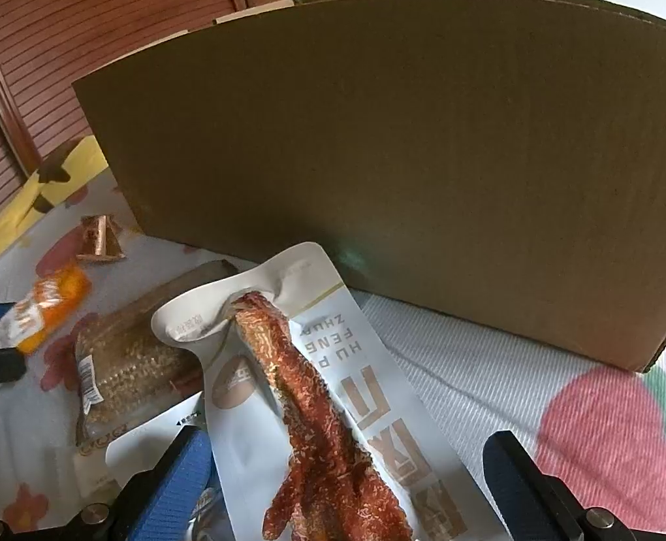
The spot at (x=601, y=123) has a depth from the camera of 0.081 m.
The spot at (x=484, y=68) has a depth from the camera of 0.090 m.
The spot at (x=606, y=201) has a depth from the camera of 0.094 m.
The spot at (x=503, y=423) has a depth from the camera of 0.123 m.
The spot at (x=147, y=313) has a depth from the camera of 0.167 m.
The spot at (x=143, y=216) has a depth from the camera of 0.248 m.
